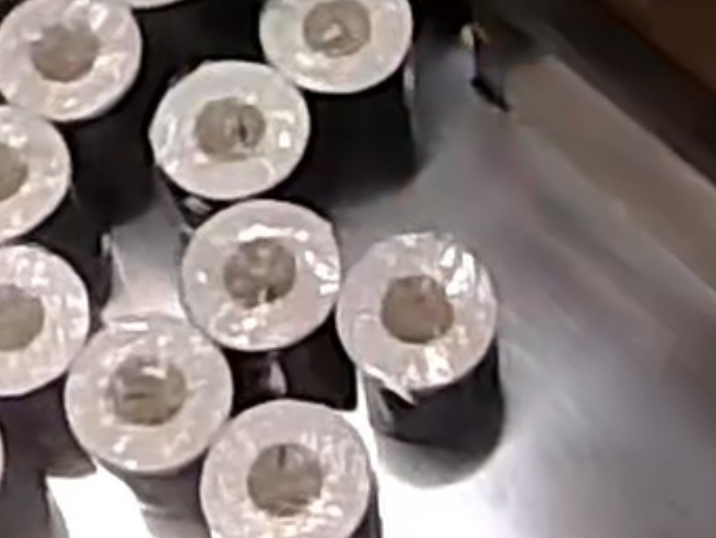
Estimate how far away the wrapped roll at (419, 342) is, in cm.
100.9
